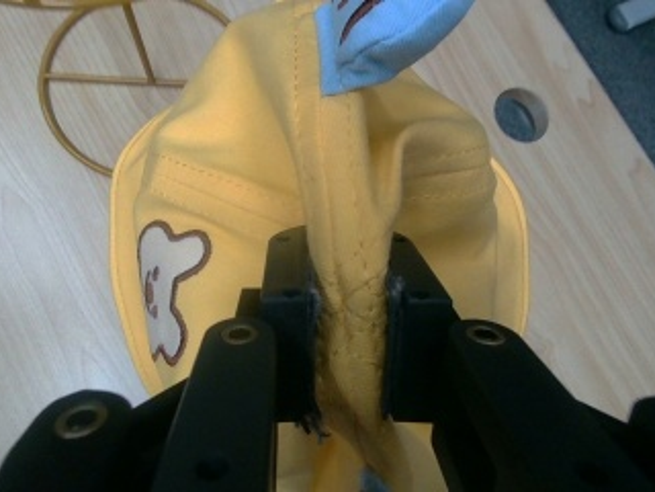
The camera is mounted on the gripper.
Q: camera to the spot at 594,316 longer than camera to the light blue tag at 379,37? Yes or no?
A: Yes.
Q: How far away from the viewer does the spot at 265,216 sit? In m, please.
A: ~0.123 metres.
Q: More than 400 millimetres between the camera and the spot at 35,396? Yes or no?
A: No.
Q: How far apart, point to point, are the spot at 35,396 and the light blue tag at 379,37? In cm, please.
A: ~31.2 centimetres.
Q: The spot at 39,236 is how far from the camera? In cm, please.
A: ~29.3 centimetres.
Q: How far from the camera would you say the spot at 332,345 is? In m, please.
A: ~0.088 metres.
